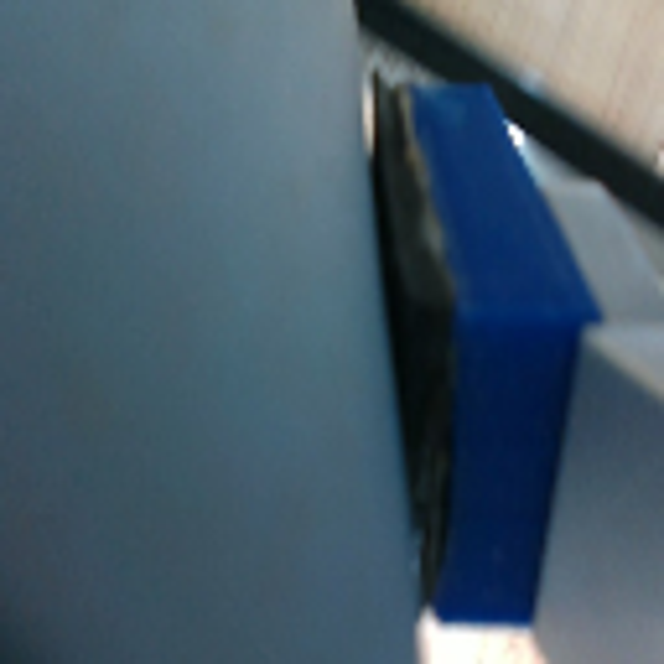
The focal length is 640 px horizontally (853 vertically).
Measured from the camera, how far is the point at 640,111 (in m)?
0.981

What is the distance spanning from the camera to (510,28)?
96.0 cm

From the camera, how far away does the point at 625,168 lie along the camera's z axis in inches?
39.35

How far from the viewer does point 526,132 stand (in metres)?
0.994

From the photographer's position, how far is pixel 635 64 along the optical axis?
0.965 metres

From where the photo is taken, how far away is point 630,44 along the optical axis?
0.958m

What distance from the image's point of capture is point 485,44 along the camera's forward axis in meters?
0.966

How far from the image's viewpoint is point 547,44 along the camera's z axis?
3.158ft

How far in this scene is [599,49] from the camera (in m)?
0.961
